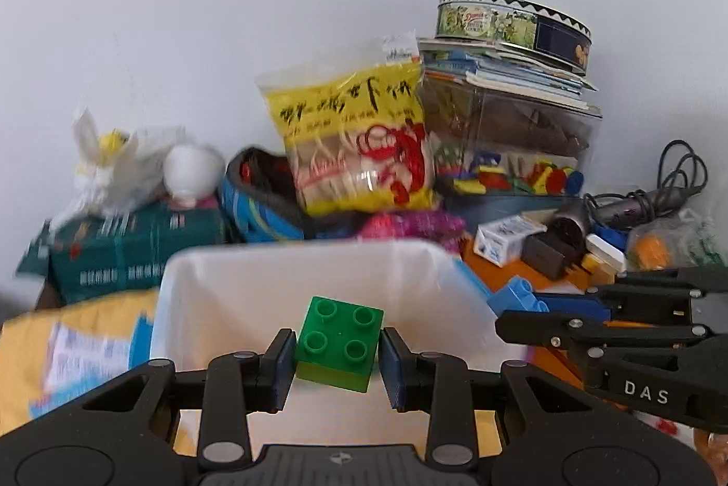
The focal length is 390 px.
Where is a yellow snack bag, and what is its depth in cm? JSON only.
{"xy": [347, 114], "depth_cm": 58.0}
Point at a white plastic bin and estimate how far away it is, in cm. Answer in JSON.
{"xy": [226, 299], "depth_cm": 37.4}
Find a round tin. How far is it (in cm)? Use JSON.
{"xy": [531, 27], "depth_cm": 41.1}
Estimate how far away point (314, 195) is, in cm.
59.1
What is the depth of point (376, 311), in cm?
15.6
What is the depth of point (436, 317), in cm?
38.7
